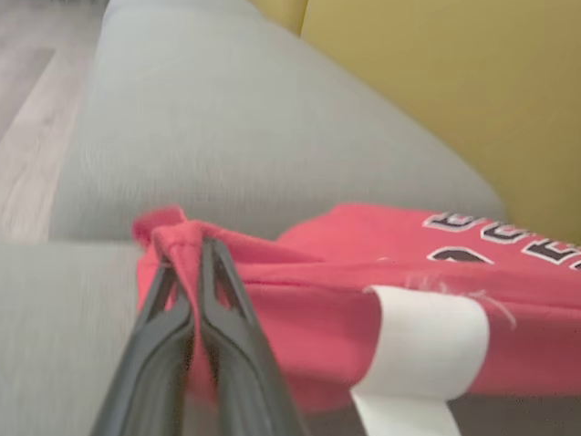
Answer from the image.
Between the yellow backrest at [523, 66] and the spot at pixel [395, 15], the greater distance from the camera belongs to the spot at pixel [395, 15].
The yellow backrest at [523, 66] and the spot at pixel [297, 98] are 30.4 cm apart.
The spot at pixel [297, 98] appears at a camera distance of 67.9 cm.
Between the spot at pixel [8, 54] and the spot at pixel [491, 29], the one that comes first in depth is the spot at pixel [491, 29].
Going straight from the spot at pixel [491, 29] to the spot at pixel [553, 196] covers 27.5 cm.
From the viewpoint, the spot at pixel [25, 138] is farther than the spot at pixel [90, 194] by approximately 70.6 cm.
The distance from the camera to the spot at pixel [553, 196] is 62.9 cm.
